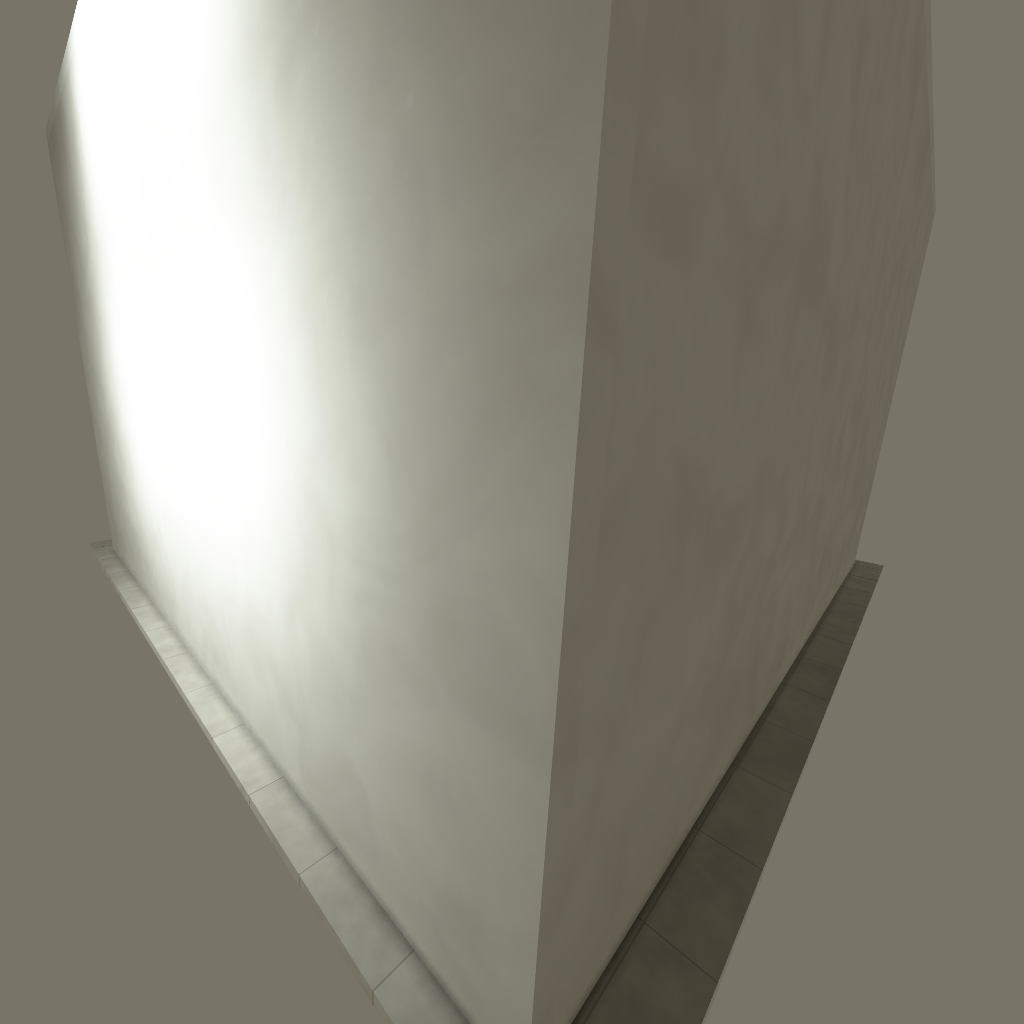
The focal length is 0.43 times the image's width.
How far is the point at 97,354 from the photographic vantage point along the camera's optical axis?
10.228ft

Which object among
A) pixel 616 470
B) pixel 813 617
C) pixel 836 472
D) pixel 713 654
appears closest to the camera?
pixel 616 470

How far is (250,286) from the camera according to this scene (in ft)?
4.246

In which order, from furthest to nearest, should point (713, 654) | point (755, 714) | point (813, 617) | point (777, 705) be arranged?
point (813, 617), point (777, 705), point (755, 714), point (713, 654)

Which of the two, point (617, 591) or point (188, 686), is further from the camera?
point (188, 686)

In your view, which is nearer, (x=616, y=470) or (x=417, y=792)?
(x=616, y=470)

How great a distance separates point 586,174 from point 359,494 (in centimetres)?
75.3

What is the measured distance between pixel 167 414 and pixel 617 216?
2.265 meters

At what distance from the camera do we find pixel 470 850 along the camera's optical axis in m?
0.957

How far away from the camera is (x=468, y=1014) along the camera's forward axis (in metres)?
1.057

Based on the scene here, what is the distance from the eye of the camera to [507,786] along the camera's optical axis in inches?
33.32

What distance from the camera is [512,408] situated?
709mm

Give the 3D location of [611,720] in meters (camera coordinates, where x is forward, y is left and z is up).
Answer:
(0.906, -0.195, -0.408)

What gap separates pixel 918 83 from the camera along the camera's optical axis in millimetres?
2087

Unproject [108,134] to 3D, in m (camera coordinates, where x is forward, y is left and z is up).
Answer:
(2.101, 1.830, 1.712)

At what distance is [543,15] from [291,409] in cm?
96.6

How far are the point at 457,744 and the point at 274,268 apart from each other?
4.005 feet

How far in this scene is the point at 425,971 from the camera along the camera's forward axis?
1150mm

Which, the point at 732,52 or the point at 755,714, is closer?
the point at 732,52

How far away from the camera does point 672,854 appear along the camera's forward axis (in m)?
1.456

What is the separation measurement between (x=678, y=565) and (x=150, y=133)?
2.359 m

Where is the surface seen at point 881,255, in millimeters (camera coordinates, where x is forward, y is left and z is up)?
(2235, -1782, 1237)

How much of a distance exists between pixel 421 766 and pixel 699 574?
0.788 m
